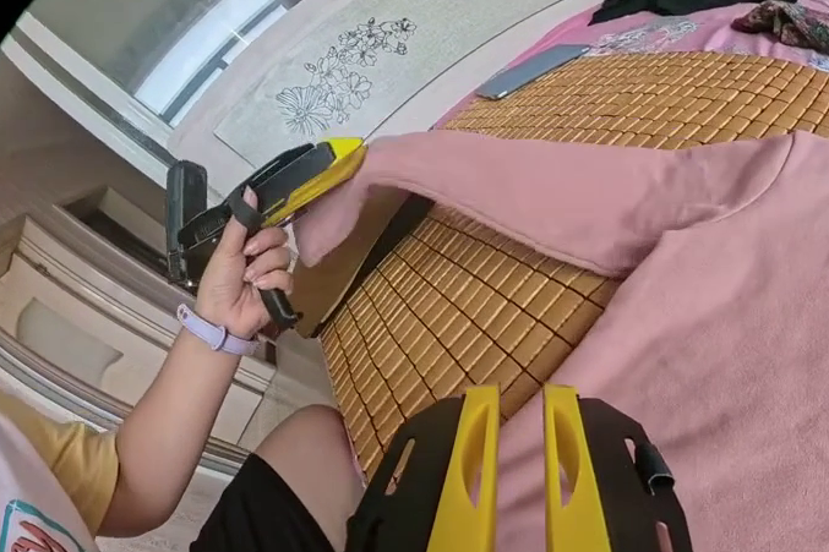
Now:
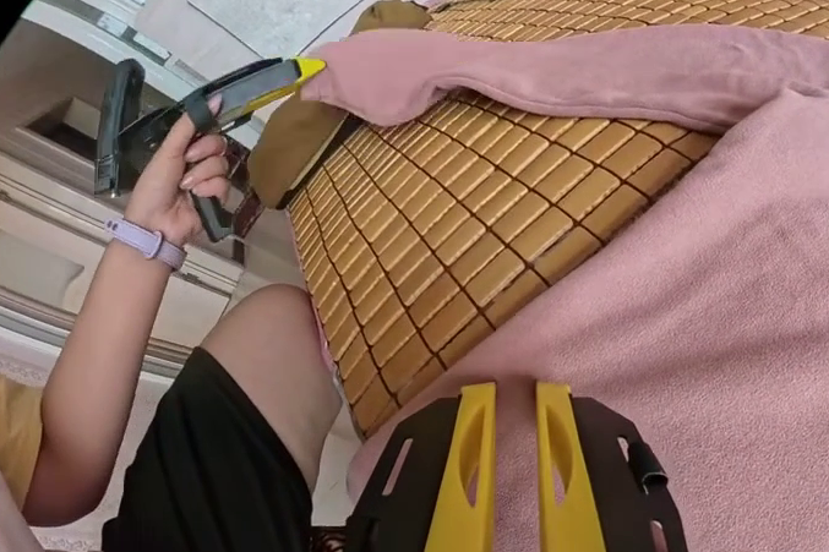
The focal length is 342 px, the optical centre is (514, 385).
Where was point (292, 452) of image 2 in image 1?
[329, 538]
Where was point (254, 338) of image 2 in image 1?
[298, 449]
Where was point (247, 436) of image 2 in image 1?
[296, 526]
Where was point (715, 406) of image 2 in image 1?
hidden
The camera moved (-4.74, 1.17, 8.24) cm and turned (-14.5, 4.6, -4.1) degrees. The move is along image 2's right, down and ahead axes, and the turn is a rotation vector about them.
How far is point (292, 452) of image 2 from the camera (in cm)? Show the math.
In image 1: (329, 538)
Lens distortion: too large to triangulate
Estimated depth ≈ 26.8 cm
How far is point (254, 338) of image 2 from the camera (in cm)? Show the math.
In image 1: (298, 449)
Lens distortion: too large to triangulate
Estimated depth ≈ 26.7 cm
